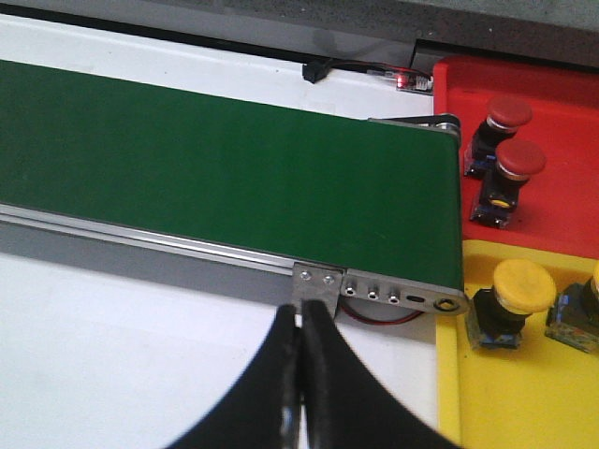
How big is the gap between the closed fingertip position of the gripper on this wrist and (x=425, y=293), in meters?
0.194

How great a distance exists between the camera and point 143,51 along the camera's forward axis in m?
0.554

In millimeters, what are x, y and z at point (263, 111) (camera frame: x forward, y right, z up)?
(392, -34, 88)

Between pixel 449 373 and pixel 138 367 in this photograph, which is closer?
pixel 449 373

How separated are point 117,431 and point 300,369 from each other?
10.31 inches

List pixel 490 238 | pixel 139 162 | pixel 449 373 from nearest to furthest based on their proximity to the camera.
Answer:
pixel 449 373 → pixel 139 162 → pixel 490 238

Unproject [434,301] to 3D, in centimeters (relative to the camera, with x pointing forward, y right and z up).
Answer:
(29.7, 8.5, -5.6)

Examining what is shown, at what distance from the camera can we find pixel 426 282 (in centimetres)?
29.5

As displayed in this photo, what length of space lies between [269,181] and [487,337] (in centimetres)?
19.0

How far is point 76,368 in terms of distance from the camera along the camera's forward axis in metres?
0.320

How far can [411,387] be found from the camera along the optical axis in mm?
321

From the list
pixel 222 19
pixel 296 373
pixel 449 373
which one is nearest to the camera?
pixel 296 373

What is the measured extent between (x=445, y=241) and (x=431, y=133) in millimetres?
110

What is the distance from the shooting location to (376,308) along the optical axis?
0.357m

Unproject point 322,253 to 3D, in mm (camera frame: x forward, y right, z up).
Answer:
(307, 13, -26)

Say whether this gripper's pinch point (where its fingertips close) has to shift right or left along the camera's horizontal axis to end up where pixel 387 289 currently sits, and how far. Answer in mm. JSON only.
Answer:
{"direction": "right", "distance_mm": 55}

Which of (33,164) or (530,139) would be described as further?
(530,139)

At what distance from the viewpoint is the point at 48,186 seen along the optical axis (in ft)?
1.080

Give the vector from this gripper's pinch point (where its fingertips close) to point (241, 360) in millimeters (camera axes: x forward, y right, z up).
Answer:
(212, -44, -73)

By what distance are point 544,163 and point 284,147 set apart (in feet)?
0.665

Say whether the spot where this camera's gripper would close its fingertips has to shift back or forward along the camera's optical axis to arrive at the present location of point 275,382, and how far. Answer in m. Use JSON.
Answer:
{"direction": "back", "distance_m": 0.039}

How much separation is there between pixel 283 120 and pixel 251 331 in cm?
17.4

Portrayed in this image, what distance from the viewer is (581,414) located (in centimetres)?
31.2

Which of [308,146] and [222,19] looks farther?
[222,19]

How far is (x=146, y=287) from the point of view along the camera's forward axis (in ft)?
1.186

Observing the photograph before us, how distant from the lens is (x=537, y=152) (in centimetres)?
36.4

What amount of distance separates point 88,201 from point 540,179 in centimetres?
40.5
